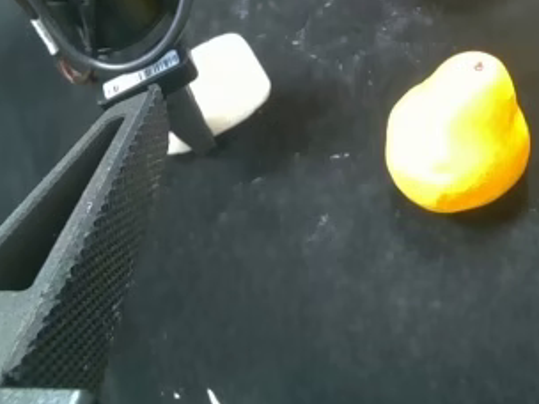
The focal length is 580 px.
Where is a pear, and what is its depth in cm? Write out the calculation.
Location: (458, 135)
Edge pixels: (385, 159), (521, 112)
Size in the image = √((521 - 385)² + (159 - 112)²) = 144 px
Real size ≈ 7.0 cm
Depth = focal length × real size / size in the image = 580 × 7.0 / 144 = 28.2 cm
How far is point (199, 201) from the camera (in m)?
0.349
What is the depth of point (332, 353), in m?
0.283
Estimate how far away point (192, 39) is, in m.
0.428
